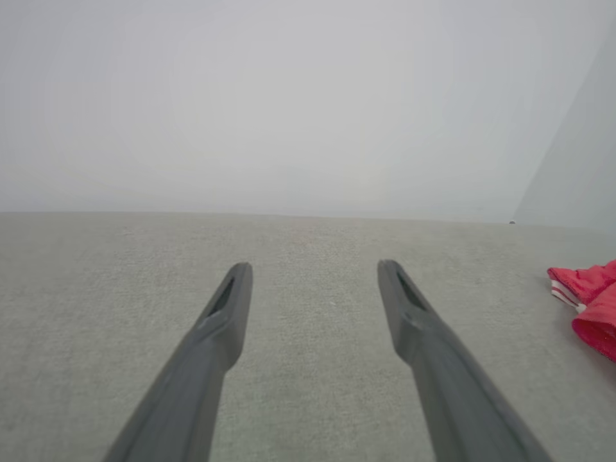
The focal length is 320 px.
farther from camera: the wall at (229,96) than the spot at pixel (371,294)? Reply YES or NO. YES
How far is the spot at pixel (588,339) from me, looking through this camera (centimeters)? 25.2 centimeters
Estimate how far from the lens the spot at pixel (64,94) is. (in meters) 0.406 meters
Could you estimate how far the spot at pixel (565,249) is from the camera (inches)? 16.6 inches
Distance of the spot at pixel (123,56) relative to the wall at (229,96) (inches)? 5.4 inches
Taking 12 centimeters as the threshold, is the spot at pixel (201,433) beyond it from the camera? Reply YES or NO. NO
